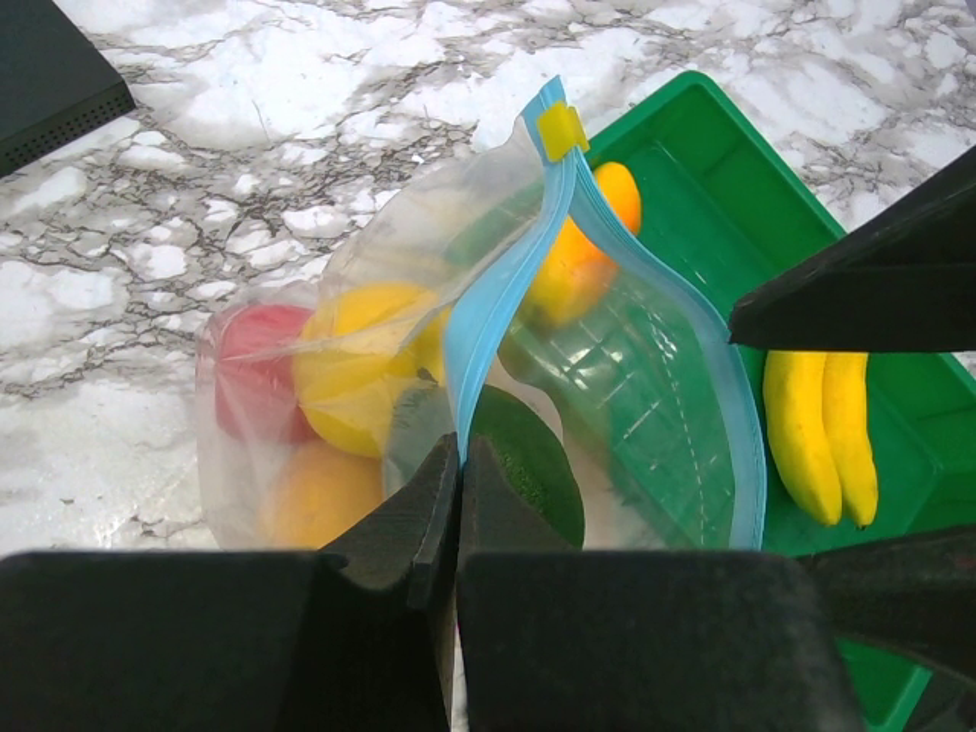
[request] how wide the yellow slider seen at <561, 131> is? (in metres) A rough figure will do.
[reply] Approximately 0.01 metres.
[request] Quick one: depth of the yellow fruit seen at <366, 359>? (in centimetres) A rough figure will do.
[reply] Somewhere near 23 centimetres.
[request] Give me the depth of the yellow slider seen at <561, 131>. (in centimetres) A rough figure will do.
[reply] Looks like 16 centimetres.
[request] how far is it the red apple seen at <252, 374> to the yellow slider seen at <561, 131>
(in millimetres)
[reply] About 226 millimetres.
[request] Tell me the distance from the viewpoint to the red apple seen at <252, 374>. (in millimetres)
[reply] 319 millimetres, roughly.
